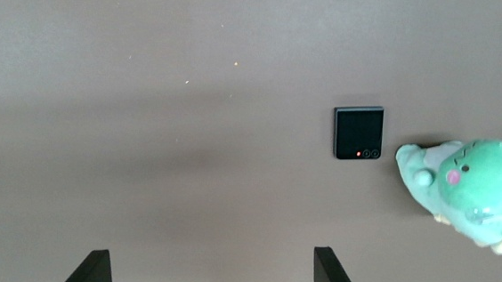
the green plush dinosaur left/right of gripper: Right
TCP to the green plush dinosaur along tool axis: 22 cm
